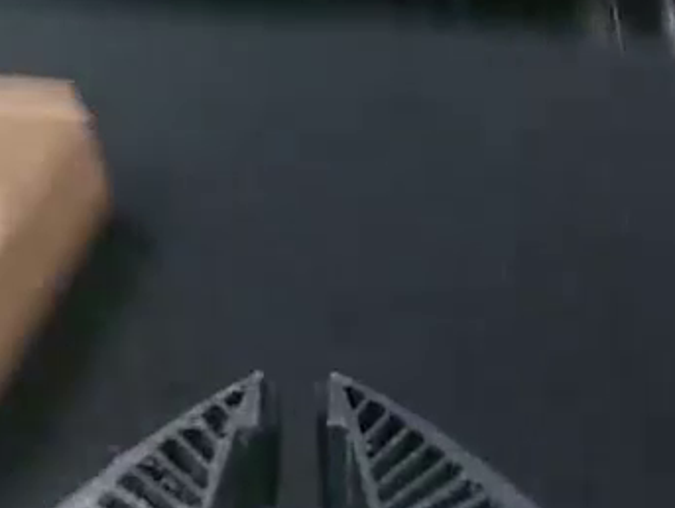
1. Depth of the point at (479, 160) from the viewer? A rough figure will do.
38 centimetres.
2. Which is closer to the camera if you compare the point at (394, 294) and the point at (304, 62)?
The point at (394, 294).
3. Camera distance of the point at (585, 408)? A rough figure will do.
29 centimetres.
